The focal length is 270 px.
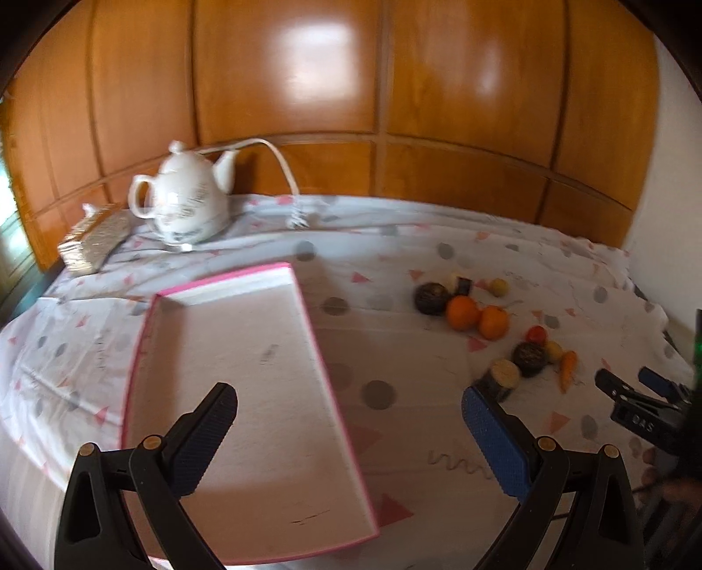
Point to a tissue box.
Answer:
(94, 239)

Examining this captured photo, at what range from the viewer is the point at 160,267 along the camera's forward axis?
14.16 inches

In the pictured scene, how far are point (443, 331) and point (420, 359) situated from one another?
51 millimetres

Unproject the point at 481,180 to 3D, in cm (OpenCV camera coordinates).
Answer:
(26.6, -25.0, 45.3)

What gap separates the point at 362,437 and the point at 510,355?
19.0cm

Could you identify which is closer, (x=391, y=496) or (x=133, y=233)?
(x=391, y=496)

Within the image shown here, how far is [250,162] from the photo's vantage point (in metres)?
0.461

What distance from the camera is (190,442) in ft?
0.215

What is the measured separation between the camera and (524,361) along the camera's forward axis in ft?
0.767

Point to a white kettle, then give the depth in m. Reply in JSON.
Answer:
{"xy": [187, 206], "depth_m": 0.364}

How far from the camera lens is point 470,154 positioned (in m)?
0.422

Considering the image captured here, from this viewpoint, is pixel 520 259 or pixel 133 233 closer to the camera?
pixel 520 259

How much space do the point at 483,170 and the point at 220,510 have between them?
24.72 inches

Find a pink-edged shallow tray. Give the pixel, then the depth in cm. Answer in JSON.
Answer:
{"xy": [246, 303], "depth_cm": 30.2}

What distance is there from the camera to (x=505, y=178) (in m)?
0.439

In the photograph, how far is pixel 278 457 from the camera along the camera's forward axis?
176 millimetres

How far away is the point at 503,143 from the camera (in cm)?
39.0

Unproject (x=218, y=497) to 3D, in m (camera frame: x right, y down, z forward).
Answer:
(-0.096, 0.143, 0.145)

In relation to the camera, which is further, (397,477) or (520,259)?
(520,259)

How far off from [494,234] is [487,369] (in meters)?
0.263
